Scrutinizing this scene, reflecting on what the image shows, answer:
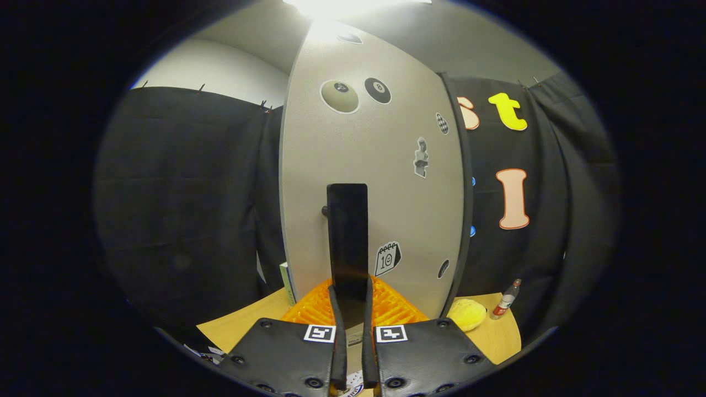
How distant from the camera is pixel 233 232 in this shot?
806mm

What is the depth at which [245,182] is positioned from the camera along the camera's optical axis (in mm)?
879

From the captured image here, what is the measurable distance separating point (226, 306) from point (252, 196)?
774 mm

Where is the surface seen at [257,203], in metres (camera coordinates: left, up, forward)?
(0.552, 0.016, 0.884)

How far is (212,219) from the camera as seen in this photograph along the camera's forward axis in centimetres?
70.0

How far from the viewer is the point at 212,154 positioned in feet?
2.28

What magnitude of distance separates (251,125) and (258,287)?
115.9 centimetres

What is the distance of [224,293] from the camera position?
678 mm

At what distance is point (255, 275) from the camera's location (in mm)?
877

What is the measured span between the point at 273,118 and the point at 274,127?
0.253ft

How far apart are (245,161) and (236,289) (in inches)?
33.98

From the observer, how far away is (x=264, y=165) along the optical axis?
858 mm

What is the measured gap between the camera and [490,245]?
0.62m

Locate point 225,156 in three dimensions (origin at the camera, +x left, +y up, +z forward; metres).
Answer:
(0.734, 0.313, 0.767)

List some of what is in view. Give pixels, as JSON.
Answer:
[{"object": "red label", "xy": [500, 311]}, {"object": "black upright bar handle", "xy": [347, 237]}, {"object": "wooden table", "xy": [242, 325]}, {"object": "shoe cabinet door", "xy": [380, 182]}]
